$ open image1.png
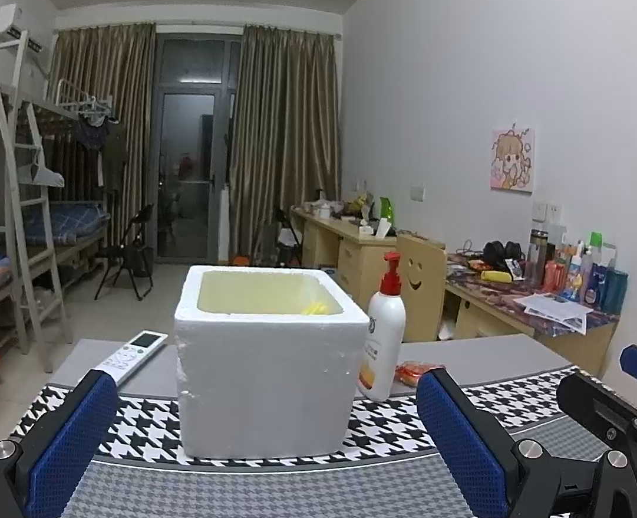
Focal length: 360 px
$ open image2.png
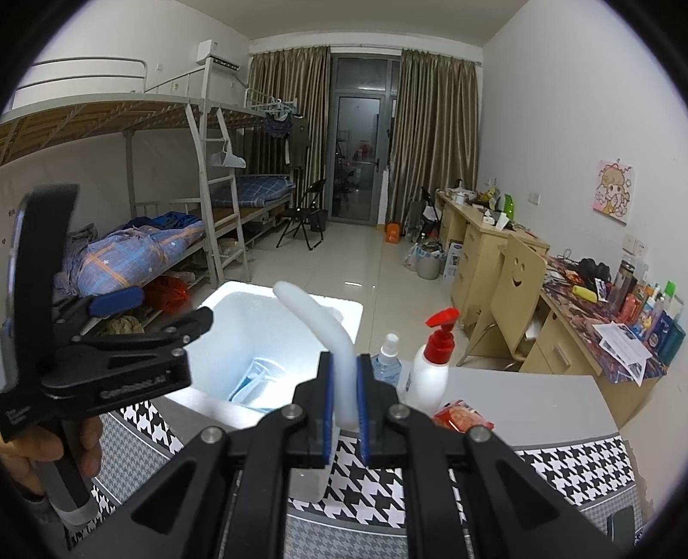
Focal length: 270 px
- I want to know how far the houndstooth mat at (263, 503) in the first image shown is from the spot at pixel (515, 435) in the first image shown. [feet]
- about 1.1 ft
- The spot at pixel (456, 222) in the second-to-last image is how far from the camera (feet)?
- about 6.7 ft
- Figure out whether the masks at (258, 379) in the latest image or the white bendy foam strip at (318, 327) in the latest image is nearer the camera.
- the white bendy foam strip
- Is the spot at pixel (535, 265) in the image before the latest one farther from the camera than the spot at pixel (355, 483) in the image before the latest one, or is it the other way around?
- the spot at pixel (535, 265) in the image before the latest one
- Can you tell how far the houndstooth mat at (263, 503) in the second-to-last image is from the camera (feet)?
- about 0.9 ft
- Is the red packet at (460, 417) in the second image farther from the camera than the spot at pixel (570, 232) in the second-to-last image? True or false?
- false
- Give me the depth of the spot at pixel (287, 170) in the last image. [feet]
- about 11.2 ft
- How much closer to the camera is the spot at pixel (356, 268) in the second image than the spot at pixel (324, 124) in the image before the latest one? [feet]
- 4.3 ft
